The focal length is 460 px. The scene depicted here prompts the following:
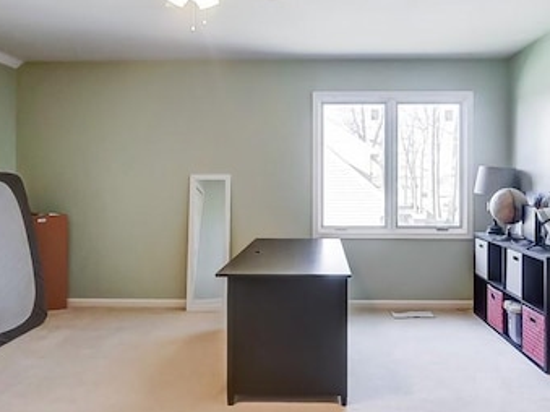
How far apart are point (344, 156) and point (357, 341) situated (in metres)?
1.84

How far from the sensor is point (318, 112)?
4.59 metres

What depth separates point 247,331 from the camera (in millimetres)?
2743

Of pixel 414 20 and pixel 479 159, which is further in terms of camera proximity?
pixel 479 159

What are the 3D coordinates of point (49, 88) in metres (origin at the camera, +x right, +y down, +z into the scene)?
(-2.28, -1.22, 4.80)

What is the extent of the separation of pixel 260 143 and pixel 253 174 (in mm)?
319

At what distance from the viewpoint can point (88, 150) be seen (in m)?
4.81

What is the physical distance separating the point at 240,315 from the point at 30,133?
342 centimetres

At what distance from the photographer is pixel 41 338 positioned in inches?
154

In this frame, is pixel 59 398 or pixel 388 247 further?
pixel 388 247

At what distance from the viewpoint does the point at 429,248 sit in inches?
180

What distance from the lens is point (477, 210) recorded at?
454cm

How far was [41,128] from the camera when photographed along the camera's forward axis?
484 centimetres

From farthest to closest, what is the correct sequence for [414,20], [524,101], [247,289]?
1. [524,101]
2. [414,20]
3. [247,289]

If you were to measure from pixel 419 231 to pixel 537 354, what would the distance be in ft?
5.49

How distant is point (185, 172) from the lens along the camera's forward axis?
4.75m

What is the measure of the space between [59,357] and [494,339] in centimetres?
327

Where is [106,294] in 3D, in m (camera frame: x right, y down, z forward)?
(-1.68, 0.87, 4.87)

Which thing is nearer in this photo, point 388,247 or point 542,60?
point 542,60

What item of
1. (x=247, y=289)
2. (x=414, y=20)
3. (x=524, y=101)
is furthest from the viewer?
(x=524, y=101)

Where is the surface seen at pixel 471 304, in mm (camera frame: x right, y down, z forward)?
(1940, 953, 4524)

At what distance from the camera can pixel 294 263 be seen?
2956 millimetres

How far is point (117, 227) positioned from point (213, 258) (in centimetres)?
103
